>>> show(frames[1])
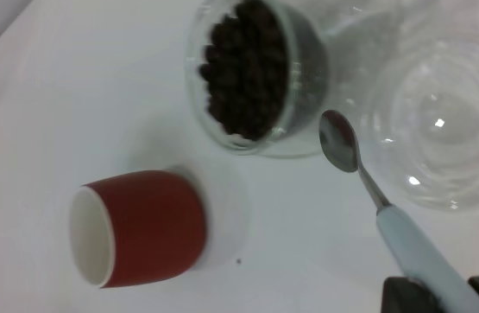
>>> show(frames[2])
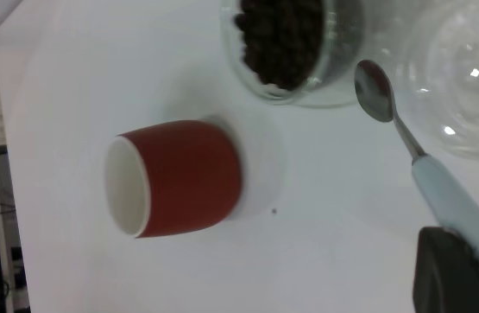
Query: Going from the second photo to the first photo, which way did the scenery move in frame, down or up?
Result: Down
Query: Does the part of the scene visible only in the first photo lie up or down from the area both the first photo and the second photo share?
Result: Up
